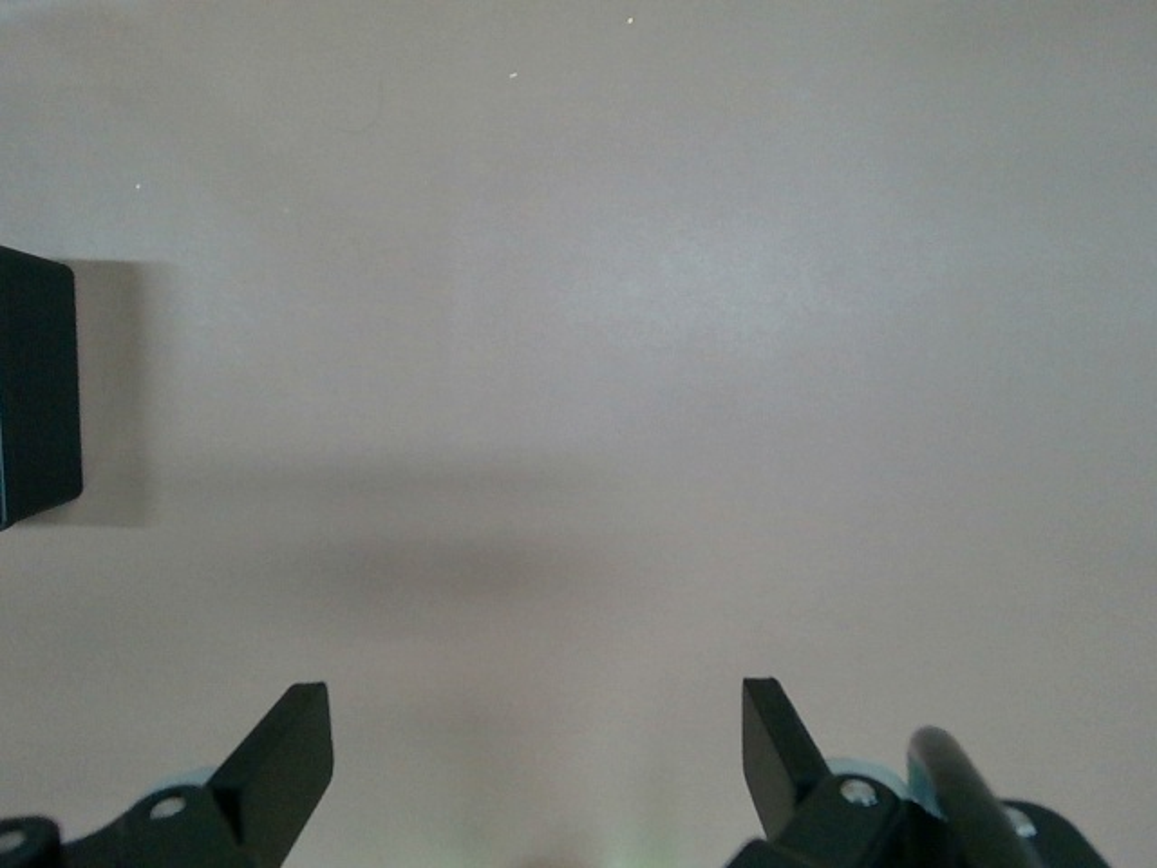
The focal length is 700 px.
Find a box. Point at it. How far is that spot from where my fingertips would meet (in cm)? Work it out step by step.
Where the fingertips would meet: at (537, 691), depth: about 16.4 cm
Box: at (33, 389), depth: about 59.4 cm
Forward = object depth - fingertip depth = 59.4 - 16.4 = 43.0 cm
Right of the fingertips: about -46.1 cm
Down from the fingertips: about -10.0 cm
Straight-line distance = sqrt(forward^2 + right^2 + down^2) = sqrt(43.0^2 + (-46.1)^2 + (-10.0)^2) = 63.8 cm
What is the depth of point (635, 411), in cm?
66.2
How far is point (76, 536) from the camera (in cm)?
68.5
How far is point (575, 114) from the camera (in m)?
0.63
